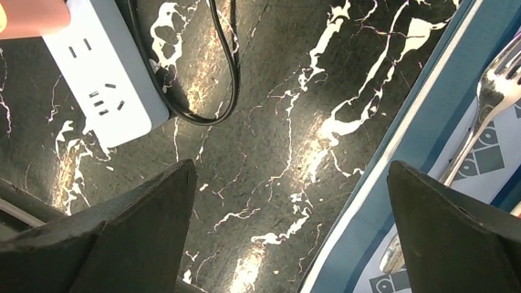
Input: A crop window starts centred on the image; to move it farther from the orange plug, should it slide right or left?
Output: Right.
Input: Sliding the orange plug straight sideways out of the frame, which way is the shorter trip, left or right?
Output: Left.
